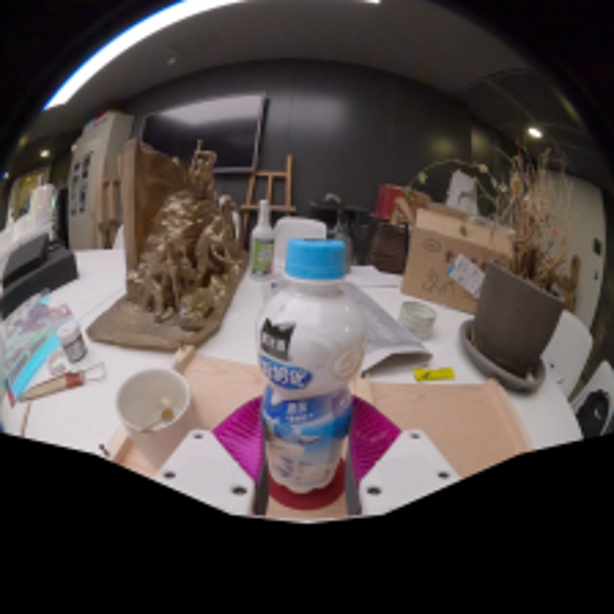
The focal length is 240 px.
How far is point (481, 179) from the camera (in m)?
2.021
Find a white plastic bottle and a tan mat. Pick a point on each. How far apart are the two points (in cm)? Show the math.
White plastic bottle: pixel (311, 371), depth ≈ 9.6 cm
Tan mat: pixel (467, 418), depth ≈ 27.2 cm
Difference across the image ≈ 28.0 cm
Depth difference = 27.2 − 9.6 = 17.6 cm
Straight-line distance = √(difference across the image² + depth difference²) = √(28.0² + 17.6²) = 33.1 cm
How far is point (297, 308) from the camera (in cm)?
9.8
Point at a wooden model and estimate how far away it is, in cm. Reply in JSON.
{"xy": [187, 261], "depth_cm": 40.2}
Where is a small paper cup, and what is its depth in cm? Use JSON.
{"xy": [152, 407], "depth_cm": 21.7}
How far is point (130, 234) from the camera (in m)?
0.376
